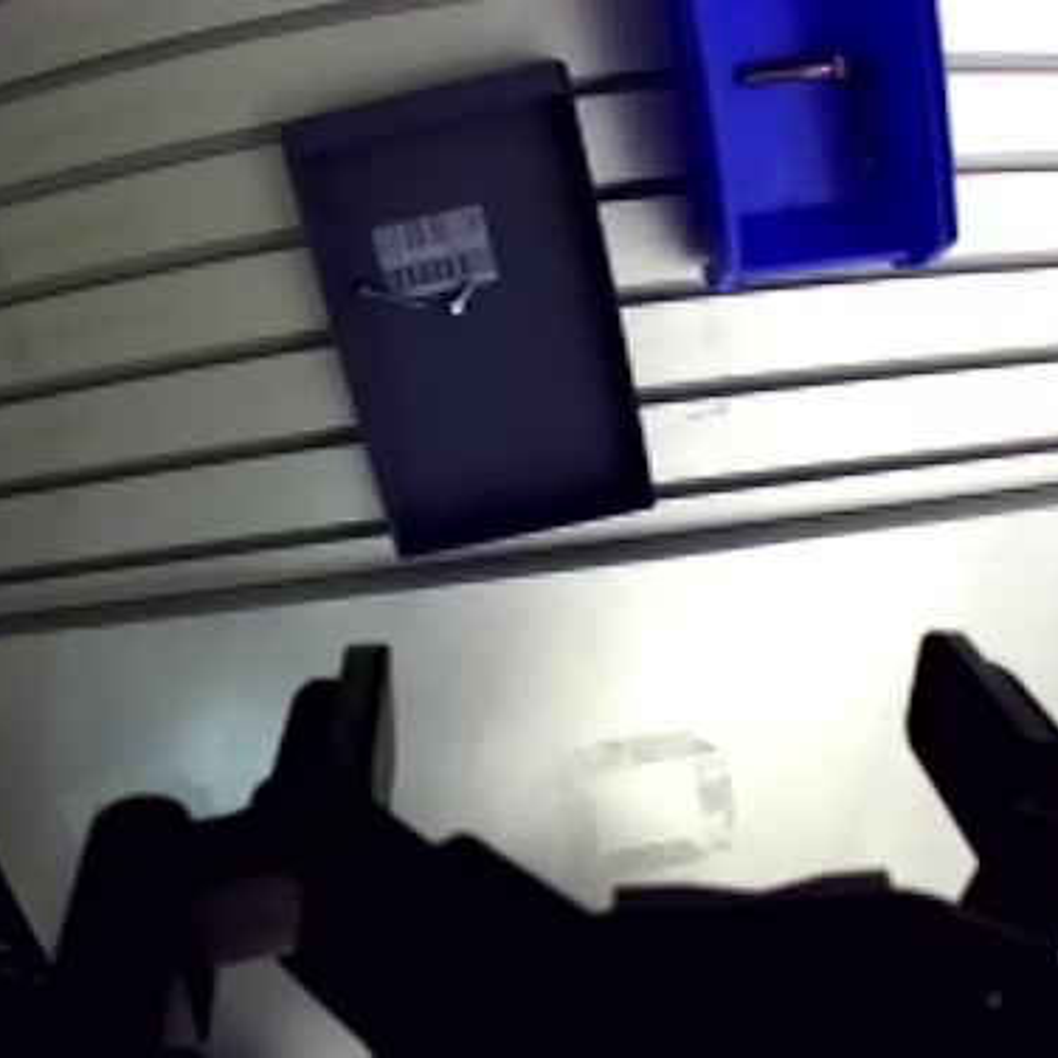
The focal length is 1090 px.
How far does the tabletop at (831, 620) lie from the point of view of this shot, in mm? 548 mm.
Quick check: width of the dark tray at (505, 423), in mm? 129 mm.
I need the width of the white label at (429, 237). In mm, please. 36 mm.
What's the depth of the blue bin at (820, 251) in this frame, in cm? 44.8 cm.
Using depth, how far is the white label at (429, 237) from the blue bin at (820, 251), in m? 0.175 m.
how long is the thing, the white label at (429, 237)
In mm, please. 51 mm.
